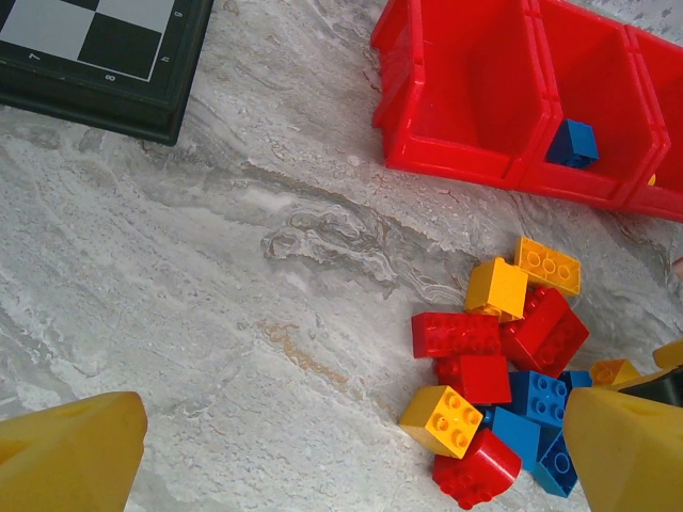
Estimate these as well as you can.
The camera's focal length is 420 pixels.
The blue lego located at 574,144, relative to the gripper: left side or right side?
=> That's right.
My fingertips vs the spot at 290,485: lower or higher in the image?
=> In the image, the fingertips appear higher than the spot at 290,485.
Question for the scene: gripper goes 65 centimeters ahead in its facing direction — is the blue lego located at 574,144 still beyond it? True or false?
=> false
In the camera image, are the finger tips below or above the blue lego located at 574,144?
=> In the camera image, the finger tips are below the blue lego located at 574,144.
